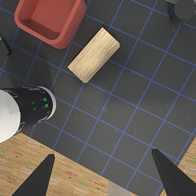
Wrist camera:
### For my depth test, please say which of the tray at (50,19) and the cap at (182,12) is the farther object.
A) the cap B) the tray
B

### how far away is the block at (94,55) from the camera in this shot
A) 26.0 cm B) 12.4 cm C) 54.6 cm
A

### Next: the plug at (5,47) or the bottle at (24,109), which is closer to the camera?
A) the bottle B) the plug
A

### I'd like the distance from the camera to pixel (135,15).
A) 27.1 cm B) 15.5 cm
A

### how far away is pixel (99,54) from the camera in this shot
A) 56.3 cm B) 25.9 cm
B

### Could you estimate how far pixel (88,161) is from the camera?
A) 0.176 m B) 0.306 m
B

